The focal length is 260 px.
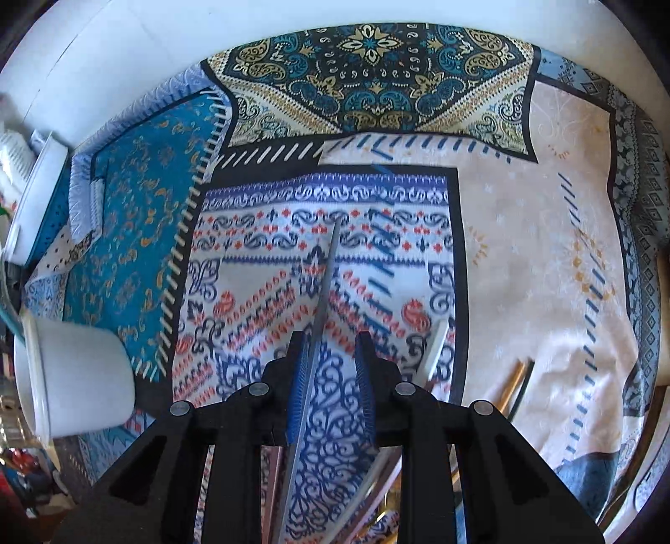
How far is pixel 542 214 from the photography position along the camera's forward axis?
119 millimetres

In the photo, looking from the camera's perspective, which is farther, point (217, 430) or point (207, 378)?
point (207, 378)

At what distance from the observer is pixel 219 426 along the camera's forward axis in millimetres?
60

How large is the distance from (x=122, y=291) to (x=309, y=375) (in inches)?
6.80

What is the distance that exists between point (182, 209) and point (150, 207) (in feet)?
0.146

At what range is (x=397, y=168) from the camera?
143mm

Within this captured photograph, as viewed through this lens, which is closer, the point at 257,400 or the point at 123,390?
the point at 257,400

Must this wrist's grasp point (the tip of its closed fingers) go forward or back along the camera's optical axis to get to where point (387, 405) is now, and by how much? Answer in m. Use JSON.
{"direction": "back", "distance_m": 0.056}

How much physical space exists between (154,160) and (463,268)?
0.280m

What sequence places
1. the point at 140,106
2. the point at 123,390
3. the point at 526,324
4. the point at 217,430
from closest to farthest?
1. the point at 217,430
2. the point at 526,324
3. the point at 123,390
4. the point at 140,106

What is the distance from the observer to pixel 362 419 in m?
0.117

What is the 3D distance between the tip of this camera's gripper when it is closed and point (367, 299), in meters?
0.031

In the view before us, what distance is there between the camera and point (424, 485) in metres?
0.042

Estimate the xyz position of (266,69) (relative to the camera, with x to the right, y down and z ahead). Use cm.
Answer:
(-4.5, -15.3, 14.1)

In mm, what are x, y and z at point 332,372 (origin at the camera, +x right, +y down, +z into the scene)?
(2, 49, 126)

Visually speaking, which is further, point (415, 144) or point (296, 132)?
point (296, 132)

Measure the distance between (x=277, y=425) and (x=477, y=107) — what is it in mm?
224

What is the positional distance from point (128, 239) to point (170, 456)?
0.679ft

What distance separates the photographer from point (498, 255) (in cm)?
12.1

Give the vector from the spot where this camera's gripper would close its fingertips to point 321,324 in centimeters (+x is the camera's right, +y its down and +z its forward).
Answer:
(-0.4, -1.2, 0.3)

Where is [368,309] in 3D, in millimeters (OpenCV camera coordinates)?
(21, 17, 129)

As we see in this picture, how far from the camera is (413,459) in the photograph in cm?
5.0

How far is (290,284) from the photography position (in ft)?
0.457

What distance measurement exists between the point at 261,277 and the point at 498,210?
14.7 cm

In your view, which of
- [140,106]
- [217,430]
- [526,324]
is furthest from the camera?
[140,106]

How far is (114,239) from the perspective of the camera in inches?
7.25

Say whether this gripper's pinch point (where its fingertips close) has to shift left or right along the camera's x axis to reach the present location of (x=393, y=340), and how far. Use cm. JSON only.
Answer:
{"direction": "right", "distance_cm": 3.2}
